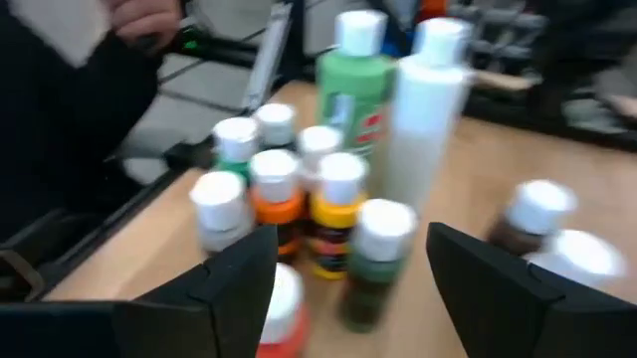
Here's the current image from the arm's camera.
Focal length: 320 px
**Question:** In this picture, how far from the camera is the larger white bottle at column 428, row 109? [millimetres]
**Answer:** 222

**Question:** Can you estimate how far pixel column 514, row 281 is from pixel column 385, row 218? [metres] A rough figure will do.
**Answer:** 0.10

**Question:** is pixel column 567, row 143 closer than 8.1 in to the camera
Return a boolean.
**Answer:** False

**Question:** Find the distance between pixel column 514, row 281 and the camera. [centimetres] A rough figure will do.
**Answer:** 7

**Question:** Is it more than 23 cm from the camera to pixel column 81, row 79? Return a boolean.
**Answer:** True

